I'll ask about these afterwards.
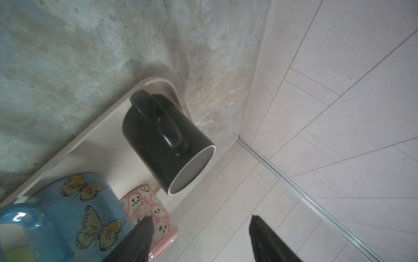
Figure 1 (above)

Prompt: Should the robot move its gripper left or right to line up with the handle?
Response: left

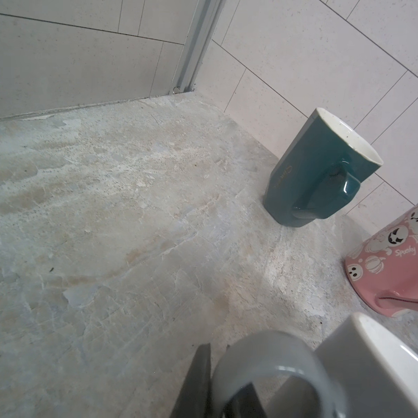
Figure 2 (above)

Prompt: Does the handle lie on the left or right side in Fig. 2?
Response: right

